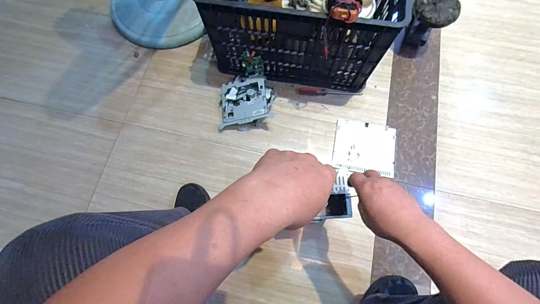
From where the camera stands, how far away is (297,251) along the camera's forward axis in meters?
0.67

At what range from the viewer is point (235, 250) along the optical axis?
19.0 centimetres

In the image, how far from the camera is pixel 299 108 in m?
0.80

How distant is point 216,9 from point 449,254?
2.113ft

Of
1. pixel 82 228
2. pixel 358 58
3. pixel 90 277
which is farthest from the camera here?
pixel 358 58

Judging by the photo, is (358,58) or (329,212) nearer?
(329,212)

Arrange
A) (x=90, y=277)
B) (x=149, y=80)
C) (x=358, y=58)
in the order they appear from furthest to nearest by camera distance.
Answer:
(x=149, y=80) > (x=358, y=58) > (x=90, y=277)

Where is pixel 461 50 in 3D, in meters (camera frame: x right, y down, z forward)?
(0.651, -0.345, 0.848)

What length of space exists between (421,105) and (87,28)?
1.25 m

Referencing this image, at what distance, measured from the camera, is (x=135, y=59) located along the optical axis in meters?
0.90

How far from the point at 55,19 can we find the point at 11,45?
7.94 inches

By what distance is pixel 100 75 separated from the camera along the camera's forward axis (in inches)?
35.25

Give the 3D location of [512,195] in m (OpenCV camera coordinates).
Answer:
(0.686, 0.124, 0.706)

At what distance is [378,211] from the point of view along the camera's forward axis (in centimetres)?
34.9

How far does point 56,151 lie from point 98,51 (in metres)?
0.39

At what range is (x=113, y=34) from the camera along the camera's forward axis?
93.3 centimetres

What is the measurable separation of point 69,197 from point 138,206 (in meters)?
0.23

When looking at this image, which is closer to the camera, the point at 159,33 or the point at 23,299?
the point at 23,299

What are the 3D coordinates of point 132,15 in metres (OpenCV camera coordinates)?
(-0.501, -0.495, 0.911)

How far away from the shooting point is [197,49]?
89.8 cm

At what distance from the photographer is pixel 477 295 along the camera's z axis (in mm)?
270

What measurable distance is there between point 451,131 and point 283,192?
0.78 meters

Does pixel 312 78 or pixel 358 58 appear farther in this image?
pixel 312 78
